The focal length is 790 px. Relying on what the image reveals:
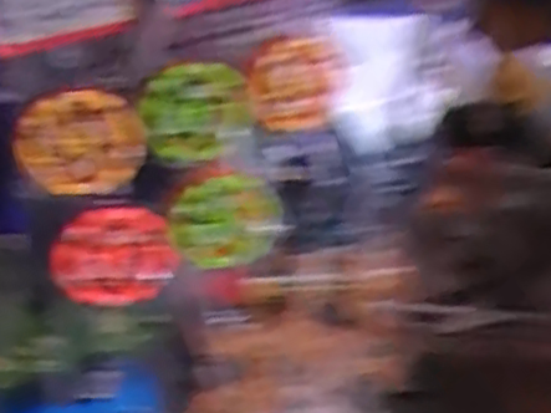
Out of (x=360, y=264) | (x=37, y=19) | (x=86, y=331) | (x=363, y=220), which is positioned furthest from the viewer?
(x=360, y=264)

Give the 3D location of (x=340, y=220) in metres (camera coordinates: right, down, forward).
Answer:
(0.036, 0.008, 0.433)

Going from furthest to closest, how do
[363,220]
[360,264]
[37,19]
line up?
[360,264] → [363,220] → [37,19]

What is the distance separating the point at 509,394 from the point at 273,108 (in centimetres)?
42.8

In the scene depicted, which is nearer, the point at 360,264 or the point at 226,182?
the point at 226,182

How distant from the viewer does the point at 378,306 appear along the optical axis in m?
0.503

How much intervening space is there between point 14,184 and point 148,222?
0.186 ft

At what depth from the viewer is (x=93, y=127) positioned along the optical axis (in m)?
0.322

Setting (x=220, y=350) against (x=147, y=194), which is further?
(x=220, y=350)

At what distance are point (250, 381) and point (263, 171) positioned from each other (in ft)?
0.473

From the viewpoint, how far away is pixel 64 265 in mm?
332

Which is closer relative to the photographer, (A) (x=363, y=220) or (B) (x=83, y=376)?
(B) (x=83, y=376)

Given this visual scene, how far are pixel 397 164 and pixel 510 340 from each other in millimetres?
275

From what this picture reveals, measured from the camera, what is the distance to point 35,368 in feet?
1.255

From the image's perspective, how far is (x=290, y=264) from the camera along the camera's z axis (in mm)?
471

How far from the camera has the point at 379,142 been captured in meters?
0.429

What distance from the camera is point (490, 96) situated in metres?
0.552

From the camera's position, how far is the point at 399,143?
1.437 feet

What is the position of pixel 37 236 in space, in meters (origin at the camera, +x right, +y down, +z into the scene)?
(-0.103, 0.013, 0.346)

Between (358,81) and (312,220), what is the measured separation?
97 mm

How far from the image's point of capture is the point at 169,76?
33.7 centimetres

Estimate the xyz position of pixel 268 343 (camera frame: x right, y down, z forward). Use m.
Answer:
(-0.004, 0.082, 0.469)

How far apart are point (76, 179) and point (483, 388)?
0.461 meters
